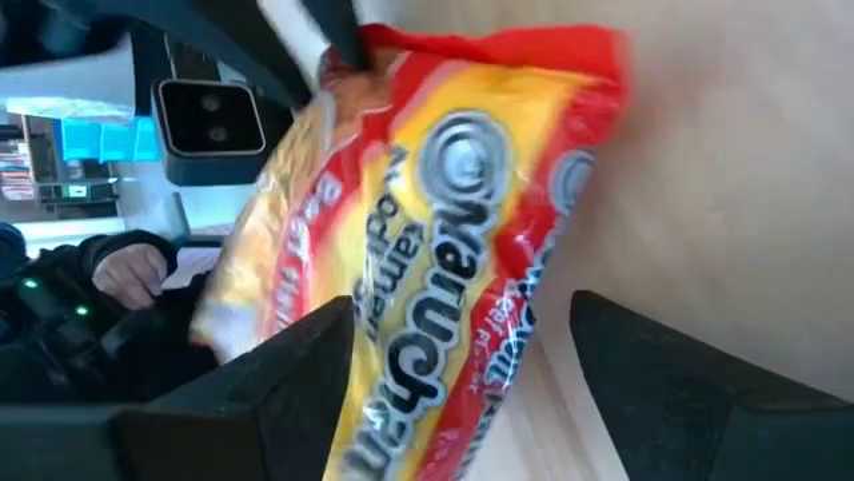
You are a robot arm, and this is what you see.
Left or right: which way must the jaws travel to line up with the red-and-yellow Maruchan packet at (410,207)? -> left
